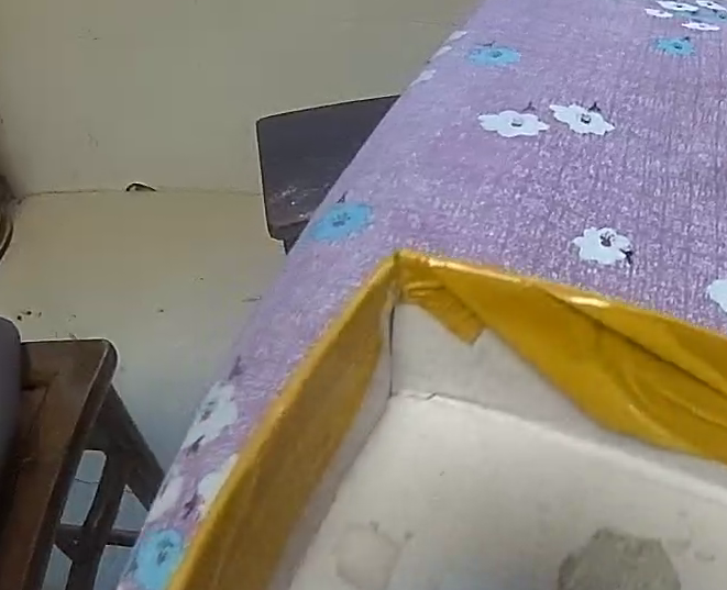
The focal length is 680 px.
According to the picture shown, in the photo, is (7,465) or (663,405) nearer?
(663,405)

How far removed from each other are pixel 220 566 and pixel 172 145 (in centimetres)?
155.4

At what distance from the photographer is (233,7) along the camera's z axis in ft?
4.079

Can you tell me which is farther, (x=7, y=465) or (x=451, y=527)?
(x=7, y=465)

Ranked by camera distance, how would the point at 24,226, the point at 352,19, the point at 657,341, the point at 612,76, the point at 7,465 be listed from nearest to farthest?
the point at 657,341, the point at 612,76, the point at 7,465, the point at 352,19, the point at 24,226

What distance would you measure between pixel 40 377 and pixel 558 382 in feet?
1.790

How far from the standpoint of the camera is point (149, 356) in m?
1.269

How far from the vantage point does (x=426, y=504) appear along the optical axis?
14.3 centimetres

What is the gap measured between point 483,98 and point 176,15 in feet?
3.945

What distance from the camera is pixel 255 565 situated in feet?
0.376

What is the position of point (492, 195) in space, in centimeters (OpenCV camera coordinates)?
(4.3, -3.6, 23.5)

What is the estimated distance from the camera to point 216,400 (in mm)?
181

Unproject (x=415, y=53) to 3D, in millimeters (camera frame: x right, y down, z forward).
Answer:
(73, -460, 1219)

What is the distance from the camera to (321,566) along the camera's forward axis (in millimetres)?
134

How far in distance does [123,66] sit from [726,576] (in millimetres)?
1543

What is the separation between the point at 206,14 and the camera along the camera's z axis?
1268mm

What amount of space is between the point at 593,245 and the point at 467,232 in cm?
4.2

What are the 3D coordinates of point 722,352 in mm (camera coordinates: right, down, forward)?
(73, 9, 125)

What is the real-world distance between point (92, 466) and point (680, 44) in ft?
2.072

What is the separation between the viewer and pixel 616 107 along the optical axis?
0.932ft

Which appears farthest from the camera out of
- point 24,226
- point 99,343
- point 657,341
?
point 24,226

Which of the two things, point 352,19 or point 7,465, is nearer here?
point 7,465

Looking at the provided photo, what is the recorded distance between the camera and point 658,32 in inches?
13.81
